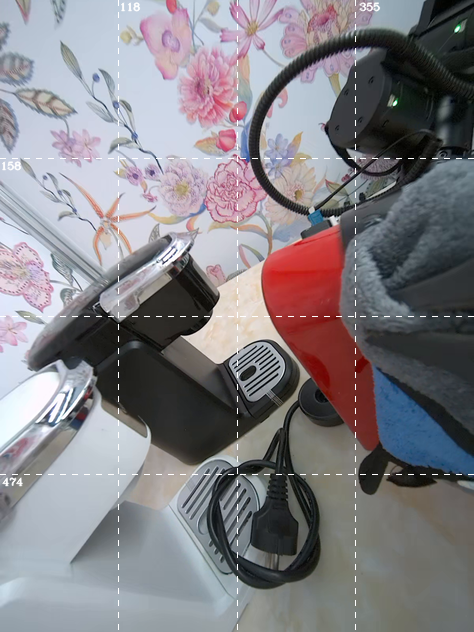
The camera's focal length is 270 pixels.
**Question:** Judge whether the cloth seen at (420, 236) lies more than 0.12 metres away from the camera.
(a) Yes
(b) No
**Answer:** (b)

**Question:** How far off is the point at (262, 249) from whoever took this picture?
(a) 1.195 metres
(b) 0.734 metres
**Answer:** (b)

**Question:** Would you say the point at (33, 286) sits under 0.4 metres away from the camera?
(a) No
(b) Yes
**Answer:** (a)

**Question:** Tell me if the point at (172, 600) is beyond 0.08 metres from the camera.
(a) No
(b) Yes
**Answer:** (b)

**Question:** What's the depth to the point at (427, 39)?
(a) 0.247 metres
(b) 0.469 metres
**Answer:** (a)

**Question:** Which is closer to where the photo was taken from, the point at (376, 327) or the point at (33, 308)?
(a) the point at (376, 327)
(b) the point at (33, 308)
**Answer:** (a)

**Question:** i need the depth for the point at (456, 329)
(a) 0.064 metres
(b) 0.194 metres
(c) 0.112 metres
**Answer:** (a)

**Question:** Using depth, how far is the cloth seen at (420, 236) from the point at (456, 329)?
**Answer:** 0.031 metres.

